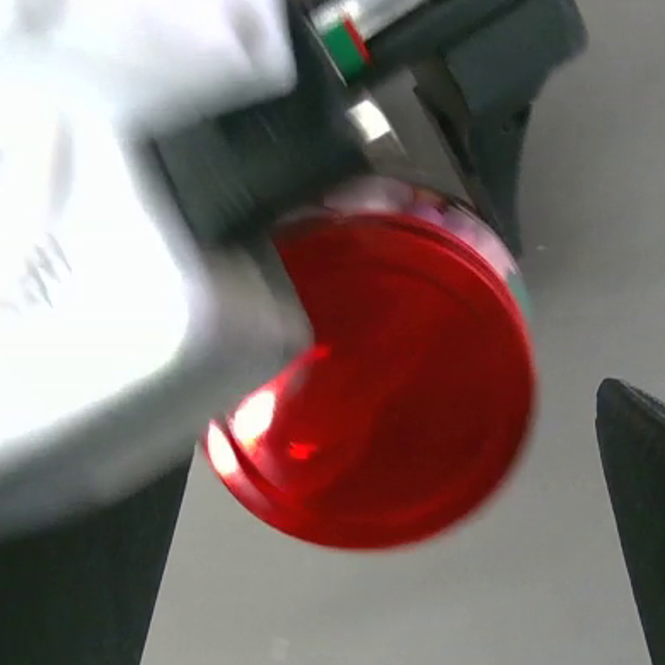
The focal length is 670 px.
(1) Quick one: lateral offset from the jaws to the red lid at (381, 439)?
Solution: left 0.002 m
